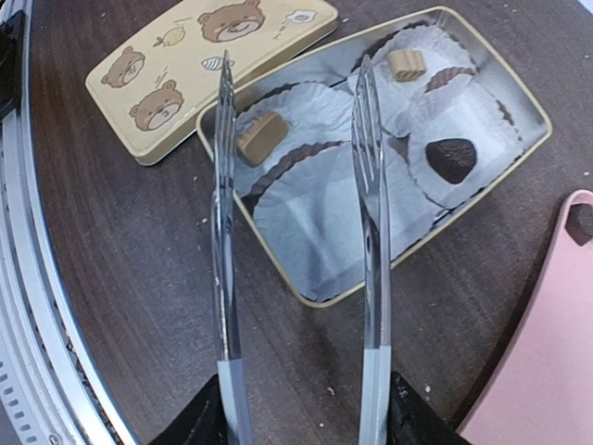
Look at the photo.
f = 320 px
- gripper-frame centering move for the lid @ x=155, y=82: left 4.3 inches, then up 3.9 inches
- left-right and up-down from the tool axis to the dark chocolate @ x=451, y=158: right 3.6 inches, then up 2.0 inches
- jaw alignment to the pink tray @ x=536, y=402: right 6.7 inches, then down 3.9 inches
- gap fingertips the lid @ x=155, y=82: 8.5 inches
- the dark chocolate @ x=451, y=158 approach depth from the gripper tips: 4.6 inches
